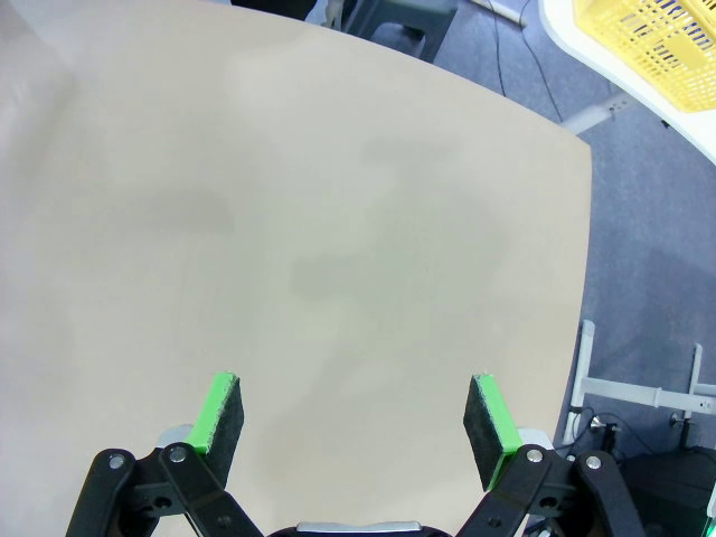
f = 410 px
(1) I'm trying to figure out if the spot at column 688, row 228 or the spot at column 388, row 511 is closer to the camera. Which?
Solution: The spot at column 388, row 511
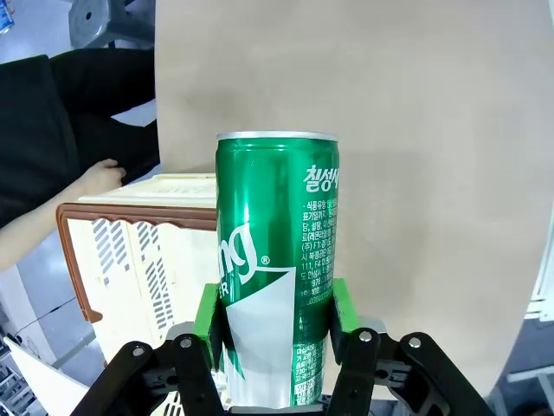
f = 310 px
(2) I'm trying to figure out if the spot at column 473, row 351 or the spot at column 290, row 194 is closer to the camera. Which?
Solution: The spot at column 290, row 194
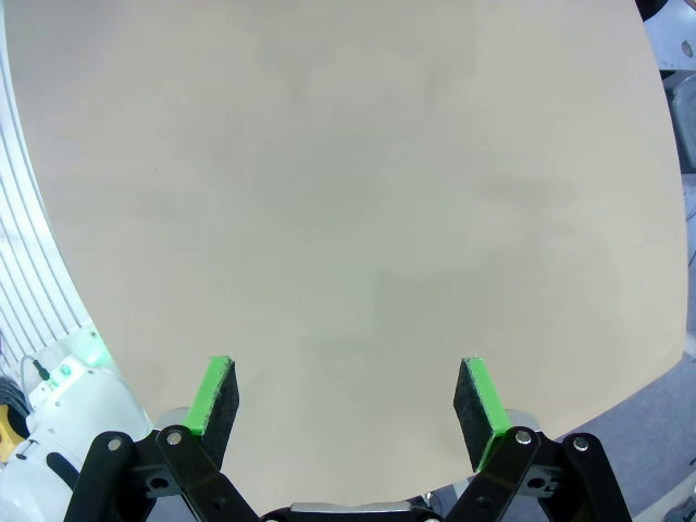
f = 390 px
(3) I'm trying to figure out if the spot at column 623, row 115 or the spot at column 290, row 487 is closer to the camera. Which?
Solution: The spot at column 623, row 115
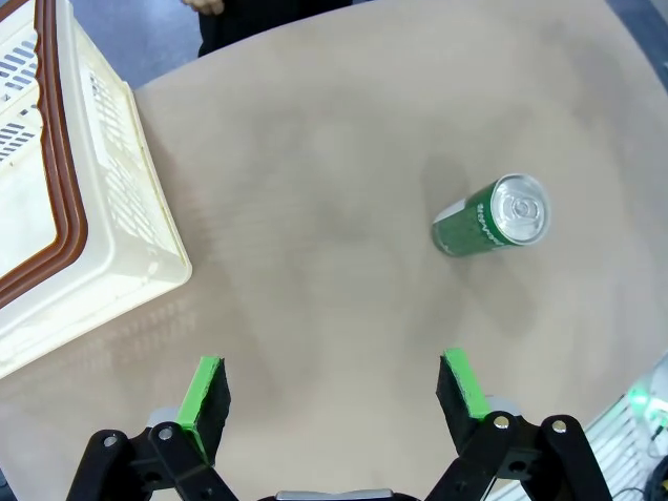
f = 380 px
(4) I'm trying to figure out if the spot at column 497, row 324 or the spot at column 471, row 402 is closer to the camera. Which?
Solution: The spot at column 471, row 402
